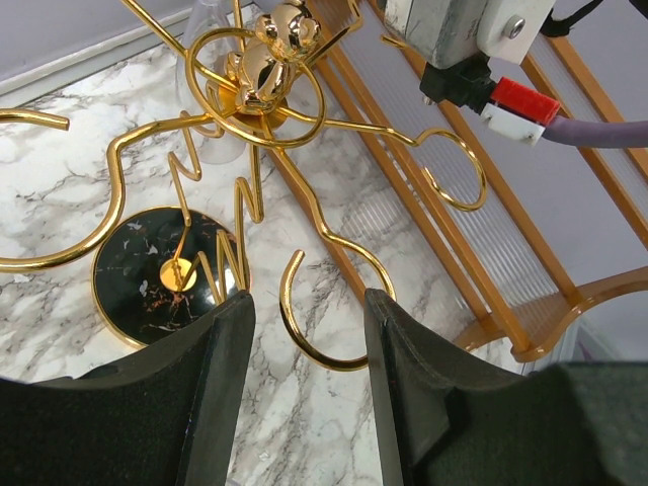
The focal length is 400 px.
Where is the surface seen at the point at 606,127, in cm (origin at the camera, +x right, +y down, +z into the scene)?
(7.7, -3.3, 10.8)

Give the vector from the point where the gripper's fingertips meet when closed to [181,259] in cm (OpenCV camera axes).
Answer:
(-14.4, -0.7, 26.1)

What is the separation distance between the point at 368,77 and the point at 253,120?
44.7 cm

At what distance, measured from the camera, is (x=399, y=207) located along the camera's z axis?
0.616 m

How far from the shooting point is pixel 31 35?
1.343 feet

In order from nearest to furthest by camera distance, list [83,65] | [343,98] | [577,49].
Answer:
[83,65], [577,49], [343,98]

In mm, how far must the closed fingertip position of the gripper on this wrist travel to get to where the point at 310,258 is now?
359

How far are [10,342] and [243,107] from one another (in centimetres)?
31.9

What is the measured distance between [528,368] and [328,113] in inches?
19.97

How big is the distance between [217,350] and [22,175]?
1.351 feet

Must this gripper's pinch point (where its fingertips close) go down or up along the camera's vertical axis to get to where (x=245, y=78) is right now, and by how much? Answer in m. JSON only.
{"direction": "up", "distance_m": 0.090}

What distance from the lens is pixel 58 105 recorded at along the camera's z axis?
42.9 cm

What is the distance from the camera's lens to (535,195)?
1.567 ft

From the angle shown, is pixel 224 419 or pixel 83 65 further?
pixel 83 65

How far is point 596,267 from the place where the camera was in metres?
0.458

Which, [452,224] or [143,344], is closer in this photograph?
[143,344]

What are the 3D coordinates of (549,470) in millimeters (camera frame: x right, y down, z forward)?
(20, 20, 35)

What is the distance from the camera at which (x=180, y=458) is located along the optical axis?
0.074 metres

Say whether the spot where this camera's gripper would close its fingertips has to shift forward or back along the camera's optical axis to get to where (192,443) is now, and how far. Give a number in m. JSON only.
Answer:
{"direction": "back", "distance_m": 0.069}

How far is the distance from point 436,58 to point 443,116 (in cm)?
43.7

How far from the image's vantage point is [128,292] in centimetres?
37.4

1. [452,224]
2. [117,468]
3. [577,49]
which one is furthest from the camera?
[577,49]

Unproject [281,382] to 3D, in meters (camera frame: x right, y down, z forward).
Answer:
(-0.050, 0.146, 0.433)

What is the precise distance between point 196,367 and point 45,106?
0.473 meters

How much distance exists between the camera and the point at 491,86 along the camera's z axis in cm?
11.7

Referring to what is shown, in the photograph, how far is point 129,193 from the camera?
43.0cm

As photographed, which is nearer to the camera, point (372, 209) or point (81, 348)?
point (81, 348)
